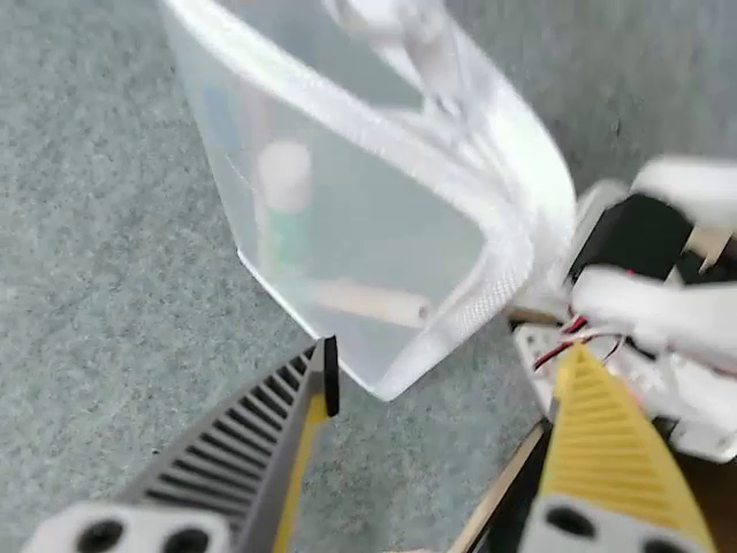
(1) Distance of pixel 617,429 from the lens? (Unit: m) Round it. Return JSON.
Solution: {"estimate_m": 0.10}
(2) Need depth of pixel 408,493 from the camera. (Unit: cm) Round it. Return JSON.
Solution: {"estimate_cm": 29}
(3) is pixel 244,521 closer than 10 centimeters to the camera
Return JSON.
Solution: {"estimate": true}
